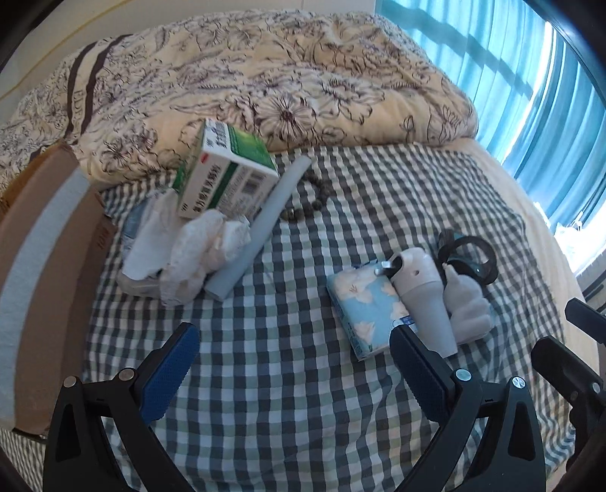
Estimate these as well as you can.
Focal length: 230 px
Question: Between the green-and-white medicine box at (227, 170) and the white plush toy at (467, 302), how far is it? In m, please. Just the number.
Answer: 0.234

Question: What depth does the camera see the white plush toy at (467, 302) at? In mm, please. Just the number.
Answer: 154

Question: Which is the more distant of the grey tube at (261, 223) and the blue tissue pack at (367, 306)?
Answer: grey tube

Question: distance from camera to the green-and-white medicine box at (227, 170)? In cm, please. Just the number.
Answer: 18.5

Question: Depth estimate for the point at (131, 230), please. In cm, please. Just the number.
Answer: 18.5

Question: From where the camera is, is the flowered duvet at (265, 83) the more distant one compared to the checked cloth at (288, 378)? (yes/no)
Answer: Yes

